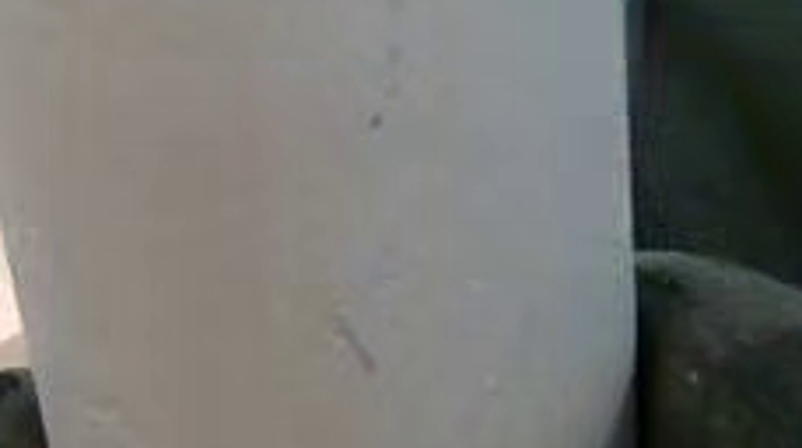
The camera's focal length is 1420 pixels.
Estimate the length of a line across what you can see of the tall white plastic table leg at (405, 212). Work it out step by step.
Real span ≈ 3.4 cm
Edge pixels: (9, 252), (629, 191)
Span in the image = √((629 − 9)² + (252 − 191)²) = 623 px
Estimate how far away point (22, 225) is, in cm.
7.5
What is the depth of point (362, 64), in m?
0.067
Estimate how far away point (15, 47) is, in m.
0.070
